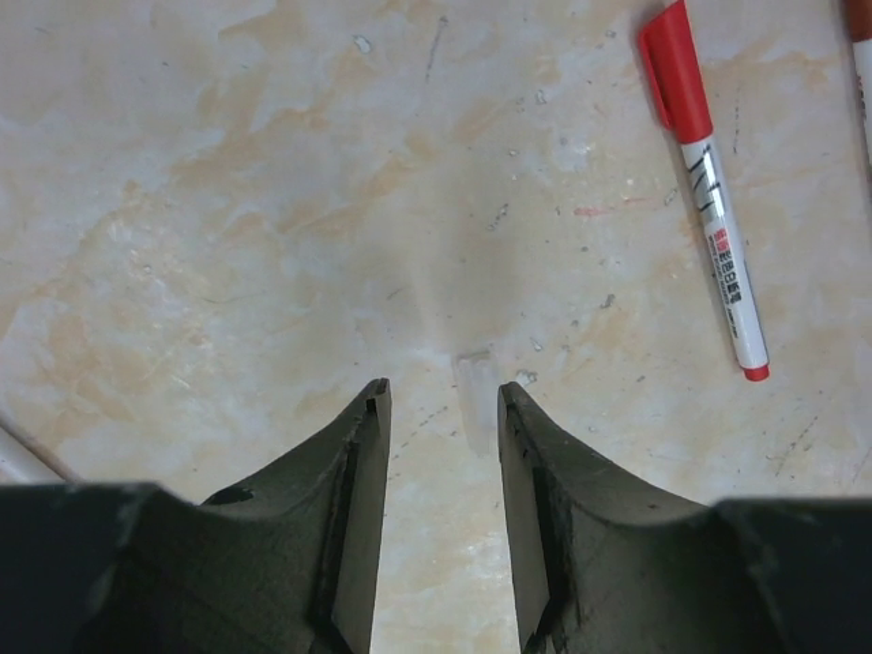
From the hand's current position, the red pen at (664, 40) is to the right.
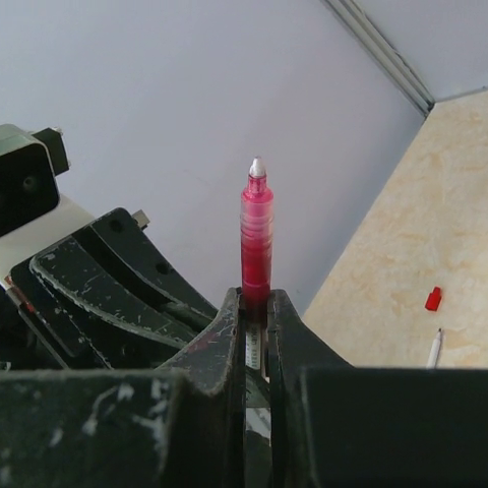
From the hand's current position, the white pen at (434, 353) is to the right.
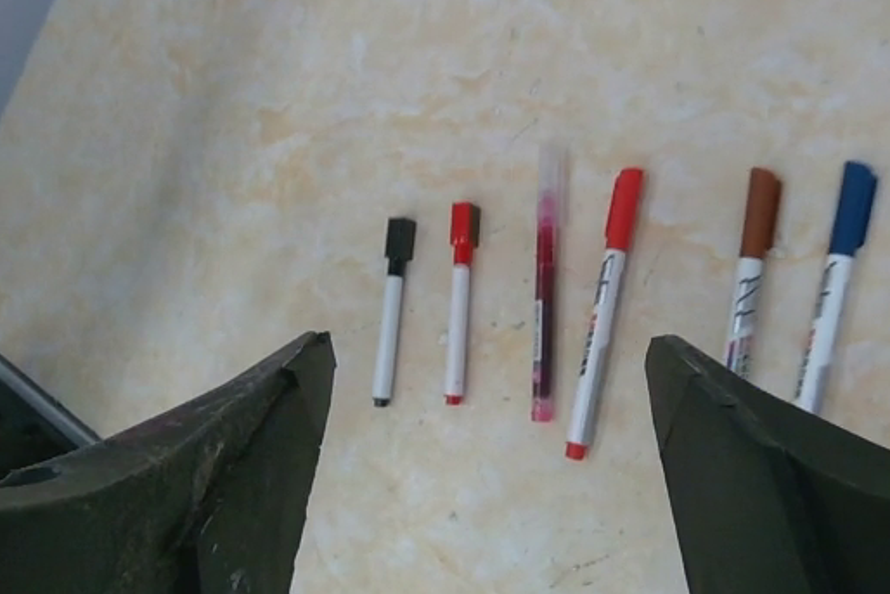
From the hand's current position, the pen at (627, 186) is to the right.
